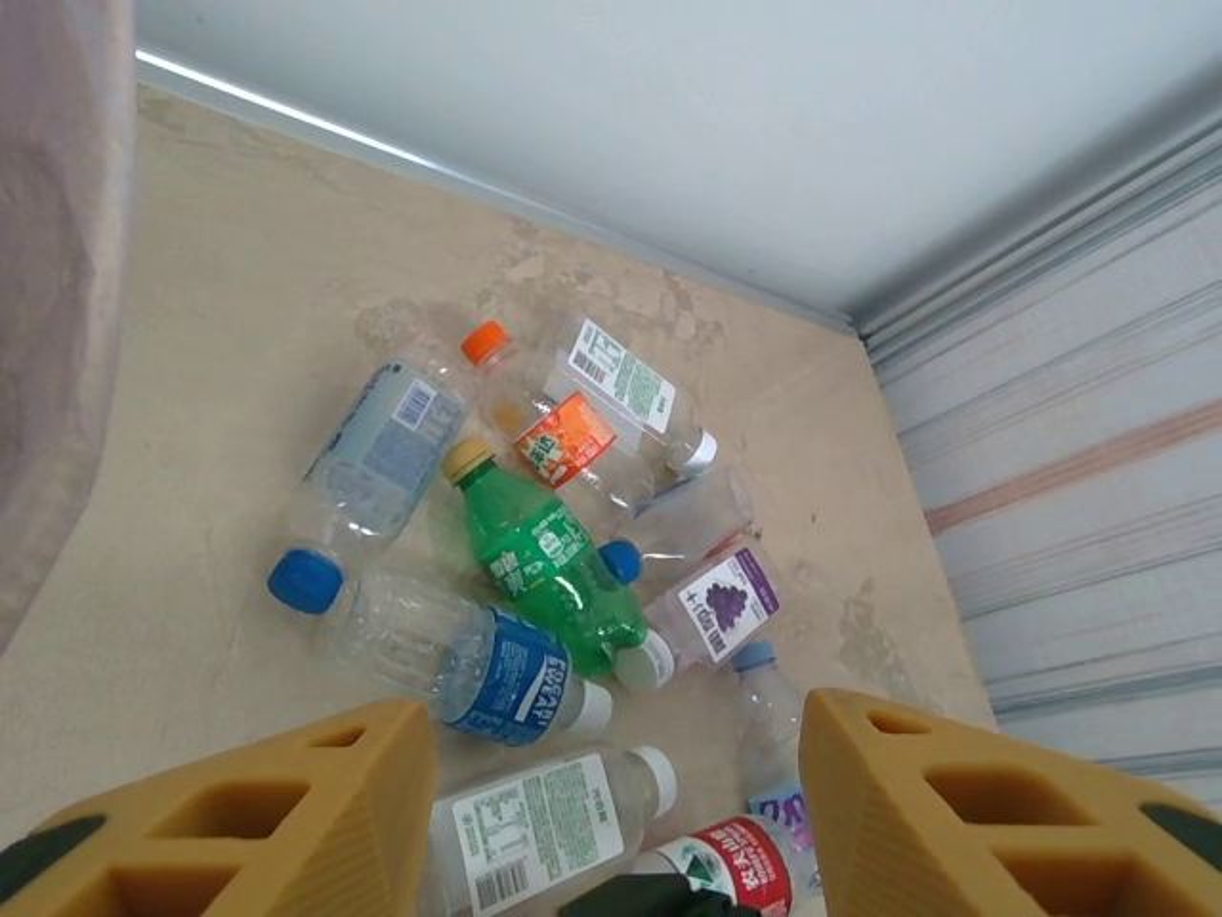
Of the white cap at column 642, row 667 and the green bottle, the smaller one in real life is the white cap.
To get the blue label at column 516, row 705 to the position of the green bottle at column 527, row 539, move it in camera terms 0.001m to the right, 0.078m up and 0.050m forward.
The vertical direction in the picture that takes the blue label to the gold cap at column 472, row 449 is up.
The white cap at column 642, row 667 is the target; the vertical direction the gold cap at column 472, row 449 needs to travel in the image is down.
